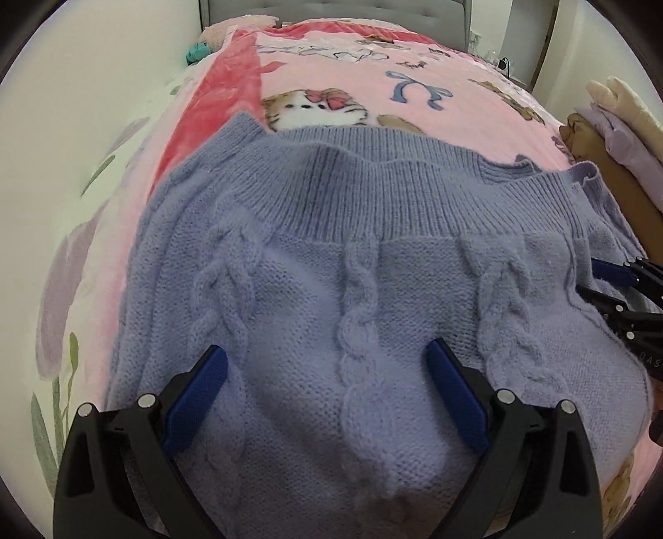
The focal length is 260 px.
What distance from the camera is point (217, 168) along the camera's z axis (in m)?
0.136

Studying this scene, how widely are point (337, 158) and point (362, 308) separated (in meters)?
0.087

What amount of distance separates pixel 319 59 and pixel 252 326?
60.3 cm

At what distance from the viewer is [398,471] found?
0.213 ft

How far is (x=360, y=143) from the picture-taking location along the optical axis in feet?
0.500

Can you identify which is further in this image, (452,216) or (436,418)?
(452,216)

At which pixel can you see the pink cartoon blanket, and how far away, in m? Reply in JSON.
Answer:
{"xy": [456, 116], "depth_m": 0.292}

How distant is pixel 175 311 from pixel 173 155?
0.226 metres

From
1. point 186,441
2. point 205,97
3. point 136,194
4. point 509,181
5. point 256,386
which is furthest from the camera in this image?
point 205,97

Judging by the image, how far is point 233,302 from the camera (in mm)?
107

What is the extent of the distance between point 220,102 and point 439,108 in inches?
12.84

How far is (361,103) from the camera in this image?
282 millimetres

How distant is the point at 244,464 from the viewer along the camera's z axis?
0.084 meters

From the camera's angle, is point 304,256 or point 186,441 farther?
point 304,256

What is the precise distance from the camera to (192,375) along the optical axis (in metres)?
0.078

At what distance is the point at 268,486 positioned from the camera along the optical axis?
0.260 feet

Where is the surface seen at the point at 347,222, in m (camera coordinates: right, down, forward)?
(0.010, -0.029, 0.129)

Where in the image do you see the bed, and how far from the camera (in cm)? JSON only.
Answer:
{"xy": [332, 62], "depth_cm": 40.4}

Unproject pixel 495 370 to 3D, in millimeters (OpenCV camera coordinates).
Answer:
(77, 42, 93)
